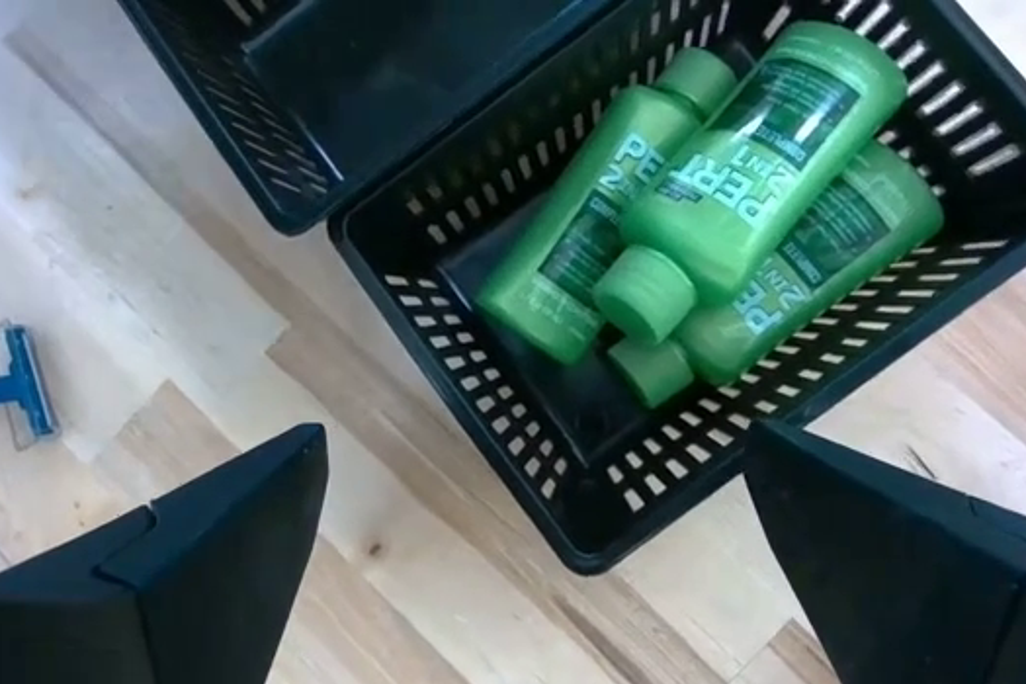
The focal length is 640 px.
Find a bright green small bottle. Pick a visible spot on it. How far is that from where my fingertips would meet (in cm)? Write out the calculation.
Where the fingertips would meet: pixel (553, 460), depth: about 10.9 cm
Bright green small bottle: pixel (874, 215), depth: about 17.1 cm
Ahead = object depth - fingertip depth = 17.1 - 10.9 = 6.2 cm
Right of the fingertips: about 9.3 cm
Down from the fingertips: about -5.5 cm
Distance = sqrt(ahead^2 + right^2 + down^2) = sqrt(6.2^2 + 9.3^2 + (-5.5)^2) = 12.5 cm
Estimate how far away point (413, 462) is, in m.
0.211
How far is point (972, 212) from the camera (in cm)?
16.7
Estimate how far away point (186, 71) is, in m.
0.171
